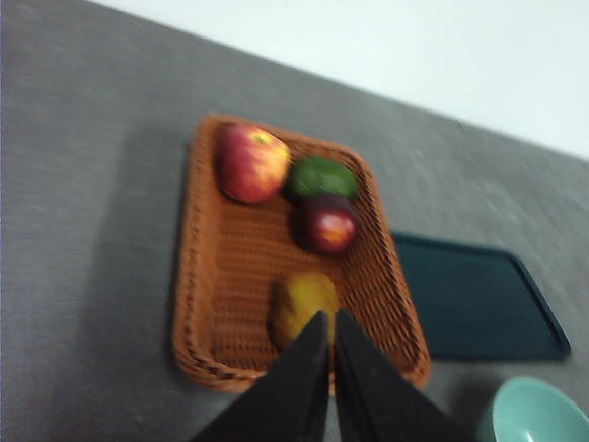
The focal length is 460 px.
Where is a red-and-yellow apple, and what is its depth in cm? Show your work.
Pixel: (253, 157)
Opposite edges: (244, 202), (259, 128)
Size in the image = √((259 − 244)² + (202 − 128)²) = 76 px
Actual size ≈ 7.4 cm
Depth = focal length × actual size / size in the image = 460 × 7.4 / 76 = 44.8 cm
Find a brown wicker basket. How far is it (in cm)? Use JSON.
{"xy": [239, 248], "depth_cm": 42.8}
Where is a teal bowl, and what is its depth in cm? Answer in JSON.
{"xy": [530, 418], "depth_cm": 42.2}
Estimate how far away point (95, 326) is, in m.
0.337
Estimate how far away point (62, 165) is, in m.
0.423
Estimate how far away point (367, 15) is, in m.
0.715
